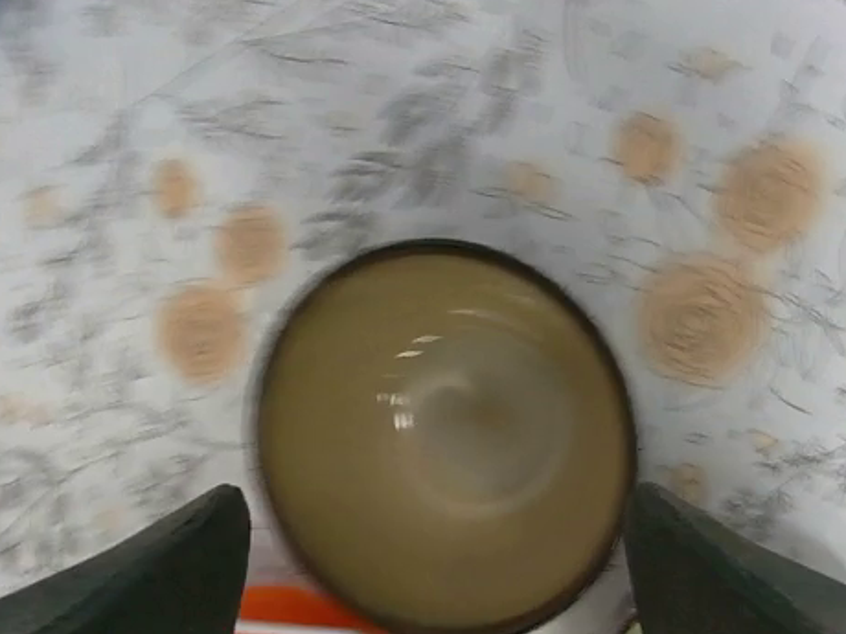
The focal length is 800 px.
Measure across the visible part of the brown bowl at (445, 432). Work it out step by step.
Physical span ≈ 11.0 cm
Edges: (359, 610), (530, 268)
Span in the image = √((530 - 359)² + (610 - 268)²) = 382 px
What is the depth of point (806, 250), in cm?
23.2
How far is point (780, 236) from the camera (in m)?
0.23
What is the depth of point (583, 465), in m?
0.22
